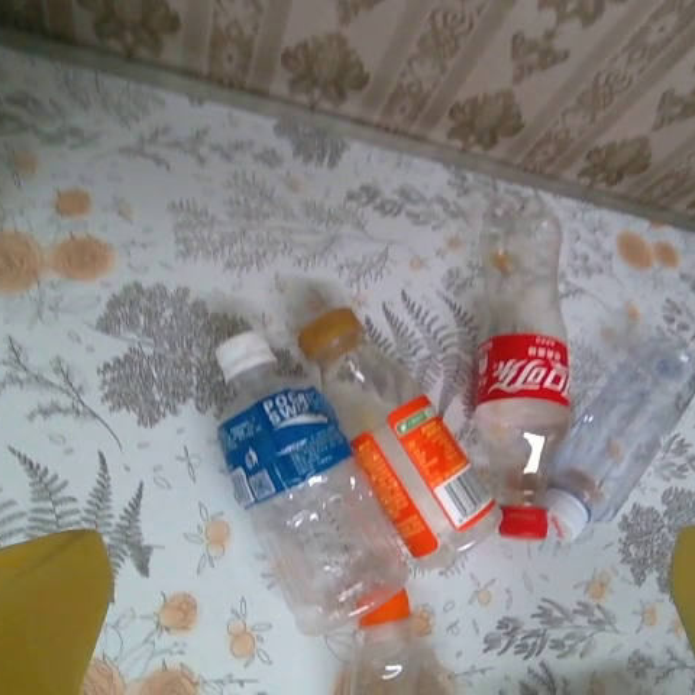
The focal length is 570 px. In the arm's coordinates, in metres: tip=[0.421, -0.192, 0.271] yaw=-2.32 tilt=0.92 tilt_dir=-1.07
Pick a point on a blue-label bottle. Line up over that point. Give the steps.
Blue-label bottle: at (290, 478)
Where the gripper would land: (212, 581)
Error right in the image ≈ 0.027 m
Error up in the image ≈ 0.047 m
Image right, in the arm's axes = (cos(yaw), sin(yaw)) = (cos(-2.32), sin(-2.32)) = (-0.681, -0.732)
Image up, in the arm's axes = (-sin(yaw), cos(yaw)) = (0.732, -0.681)
Move = error right × image right + error up × image up = 0.027 × (-0.681, -0.732) + 0.047 × (0.732, -0.681) = (0.016, -0.052) m
New position = tip + move = (0.421, -0.192) + (0.016, -0.052) = (0.437, -0.244) m
Length of the move = √(0.016² + (-0.052)²) = 0.054 m
Lined up to begin with (within 0.02 m)? 0.054 ≥ 0.02, so no
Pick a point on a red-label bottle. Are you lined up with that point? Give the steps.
Red-label bottle: at (521, 391)
Where the gripper would land: (212, 581)
Error right in the image ≈ 0.170 m
Error up in the image ≈ 0.109 m
Image right, in the arm's axes = (cos(yaw), sin(yaw)) = (cos(-2.32), sin(-2.32)) = (-0.681, -0.732)
Image up, in the arm's axes = (-sin(yaw), cos(yaw)) = (0.732, -0.681)
Move = error right × image right + error up × image up = 0.170 × (-0.681, -0.732) + 0.109 × (0.732, -0.681) = (-0.036, -0.199) m
New position = tip + move = (0.421, -0.192) + (-0.036, -0.199) = (0.385, -0.391) m
Length of the move = √((-0.036)² + (-0.199)²) = 0.202 m
Lined up (within 0.02 m)? 0.202 ≥ 0.02, so no
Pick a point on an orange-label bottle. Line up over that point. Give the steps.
Orange-label bottle: at (410, 472)
Where the gripper would land: (212, 581)
Error right in the image ≈ 0.094 m
Error up in the image ≈ 0.055 m
Image right, in the arm's axes = (cos(yaw), sin(yaw)) = (cos(-2.32), sin(-2.32)) = (-0.681, -0.732)
Image up, in the arm's axes = (-sin(yaw), cos(yaw)) = (0.732, -0.681)
Move = error right × image right + error up × image up = 0.094 × (-0.681, -0.732) + 0.055 × (0.732, -0.681) = (-0.024, -0.106) m
New position = tip + move = (0.421, -0.192) + (-0.024, -0.106) = (0.397, -0.298) m
Length of the move = √((-0.024)² + (-0.106)²) = 0.109 m
Lined up to begin with (within 0.02 m)? 0.109 ≥ 0.02, so no
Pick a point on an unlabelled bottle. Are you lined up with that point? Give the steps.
Unlabelled bottle: at (627, 427)
Where the gripper would land: (212, 581)
Error right in the image ≈ 0.305 m
Error up in the image ≈ 0.111 m
Image right, in the arm's axes = (cos(yaw), sin(yaw)) = (cos(-2.32), sin(-2.32)) = (-0.681, -0.732)
Image up, in the arm's axes = (-sin(yaw), cos(yaw)) = (0.732, -0.681)
Move = error right × image right + error up × image up = 0.305 × (-0.681, -0.732) + 0.111 × (0.732, -0.681) = (-0.126, -0.299) m
New position = tip + move = (0.421, -0.192) + (-0.126, -0.299) = (0.295, -0.491) m
Length of the move = √((-0.126)² + (-0.299)²) = 0.324 m
Lined up (within 0.02 m)? 0.324 ≥ 0.02, so no
